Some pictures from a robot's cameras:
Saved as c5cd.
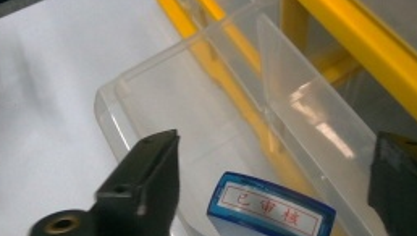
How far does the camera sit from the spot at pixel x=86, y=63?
Looking through the camera, the spot at pixel x=86, y=63 is about 0.420 m away.

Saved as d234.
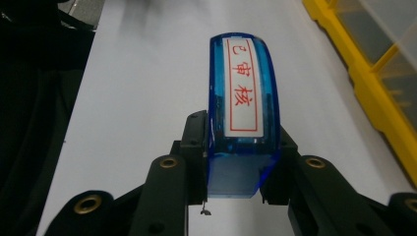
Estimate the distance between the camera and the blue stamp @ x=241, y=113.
The depth at the blue stamp @ x=241, y=113 is 0.064 m.

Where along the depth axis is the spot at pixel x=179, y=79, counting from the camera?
The distance from the camera to the spot at pixel x=179, y=79 is 0.270 m.

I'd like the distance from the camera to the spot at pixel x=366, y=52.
The distance between the lens and the spot at pixel x=366, y=52 is 0.245 m.

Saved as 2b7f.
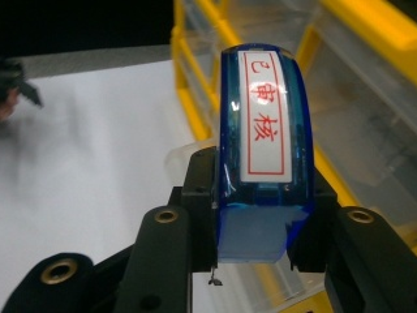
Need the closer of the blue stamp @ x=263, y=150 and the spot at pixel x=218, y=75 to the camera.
Comparing how far the blue stamp @ x=263, y=150 and the spot at pixel x=218, y=75 are from the camera, the nearer is the blue stamp @ x=263, y=150.

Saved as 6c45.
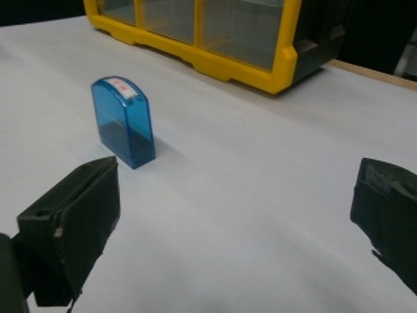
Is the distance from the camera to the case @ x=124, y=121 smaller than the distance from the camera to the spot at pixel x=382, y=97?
Yes

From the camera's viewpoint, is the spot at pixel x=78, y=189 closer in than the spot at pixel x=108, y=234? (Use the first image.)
No

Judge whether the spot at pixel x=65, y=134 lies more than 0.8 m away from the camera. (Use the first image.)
No

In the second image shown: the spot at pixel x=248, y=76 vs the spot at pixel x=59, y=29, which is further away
Of the two, the spot at pixel x=248, y=76 and the spot at pixel x=59, y=29, the farther is the spot at pixel x=59, y=29.

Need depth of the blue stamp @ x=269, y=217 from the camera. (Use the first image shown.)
The blue stamp @ x=269, y=217 lies at roughly 0.123 m from the camera.

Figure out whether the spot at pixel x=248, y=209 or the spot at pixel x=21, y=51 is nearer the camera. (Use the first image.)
In the depth comparison of the spot at pixel x=21, y=51 and the spot at pixel x=248, y=209, the closer one is the spot at pixel x=248, y=209.

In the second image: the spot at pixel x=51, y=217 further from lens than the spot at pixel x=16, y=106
No

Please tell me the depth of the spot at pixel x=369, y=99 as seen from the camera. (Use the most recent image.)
From where the picture was taken, the spot at pixel x=369, y=99 is about 0.322 m away.

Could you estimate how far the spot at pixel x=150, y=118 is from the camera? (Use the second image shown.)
The distance between the lens and the spot at pixel x=150, y=118 is 0.242 m.

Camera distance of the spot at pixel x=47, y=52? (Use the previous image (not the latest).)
From where the picture was taken, the spot at pixel x=47, y=52 is about 1.327 m away.

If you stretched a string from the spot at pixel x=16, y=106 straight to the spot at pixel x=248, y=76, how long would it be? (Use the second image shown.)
The segment joining the spot at pixel x=16, y=106 and the spot at pixel x=248, y=76 has a length of 0.321 m.

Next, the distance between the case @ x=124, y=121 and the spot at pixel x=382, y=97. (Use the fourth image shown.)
Straight-line distance, the case @ x=124, y=121 to the spot at pixel x=382, y=97: 0.295 m.

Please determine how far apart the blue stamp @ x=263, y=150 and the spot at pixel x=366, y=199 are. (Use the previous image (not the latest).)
As the crow flies, the blue stamp @ x=263, y=150 to the spot at pixel x=366, y=199 is 0.124 m.

